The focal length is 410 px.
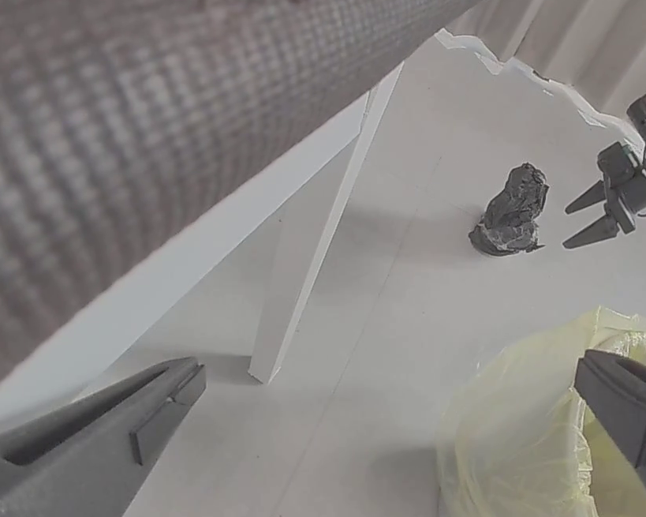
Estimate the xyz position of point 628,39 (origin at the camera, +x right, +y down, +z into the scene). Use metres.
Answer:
(0.831, -0.561, 0.812)

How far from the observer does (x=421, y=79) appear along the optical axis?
0.88 meters

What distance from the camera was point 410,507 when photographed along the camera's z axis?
41.7 centimetres

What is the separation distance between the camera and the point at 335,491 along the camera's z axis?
1.366 feet

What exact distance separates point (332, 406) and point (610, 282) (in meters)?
0.54

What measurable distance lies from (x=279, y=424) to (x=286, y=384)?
4.5cm

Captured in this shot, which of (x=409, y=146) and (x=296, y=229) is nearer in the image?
(x=296, y=229)

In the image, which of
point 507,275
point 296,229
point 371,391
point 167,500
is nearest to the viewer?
point 296,229

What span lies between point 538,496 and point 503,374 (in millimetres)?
122

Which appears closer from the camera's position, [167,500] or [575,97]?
[167,500]

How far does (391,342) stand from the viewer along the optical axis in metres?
0.52

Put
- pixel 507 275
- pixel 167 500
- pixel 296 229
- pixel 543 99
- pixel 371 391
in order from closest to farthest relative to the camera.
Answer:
pixel 296 229 < pixel 167 500 < pixel 371 391 < pixel 507 275 < pixel 543 99

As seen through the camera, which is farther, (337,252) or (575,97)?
(575,97)

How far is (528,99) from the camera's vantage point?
0.95m

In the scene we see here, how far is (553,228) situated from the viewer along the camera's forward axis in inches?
27.10

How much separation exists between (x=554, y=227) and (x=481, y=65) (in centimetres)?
57.7

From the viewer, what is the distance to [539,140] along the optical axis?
0.85 m

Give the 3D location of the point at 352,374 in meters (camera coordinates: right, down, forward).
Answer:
(0.034, 0.138, 0.491)

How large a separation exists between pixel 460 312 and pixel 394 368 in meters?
0.13

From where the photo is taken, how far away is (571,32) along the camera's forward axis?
91.0cm

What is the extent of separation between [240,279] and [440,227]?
0.32 meters

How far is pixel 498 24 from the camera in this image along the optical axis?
38.88 inches

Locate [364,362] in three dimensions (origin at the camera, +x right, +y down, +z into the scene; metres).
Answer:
(0.049, 0.127, 0.500)
